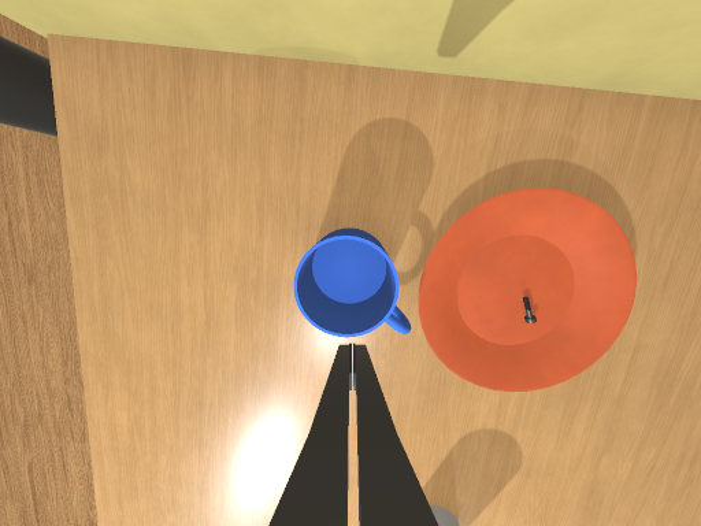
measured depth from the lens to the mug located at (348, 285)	0.317 meters
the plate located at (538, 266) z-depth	0.306 meters
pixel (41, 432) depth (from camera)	1.373 meters
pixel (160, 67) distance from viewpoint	0.281 meters
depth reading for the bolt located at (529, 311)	0.308 meters
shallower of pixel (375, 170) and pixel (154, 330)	Pixel (375, 170)
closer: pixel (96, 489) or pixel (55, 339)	Pixel (96, 489)
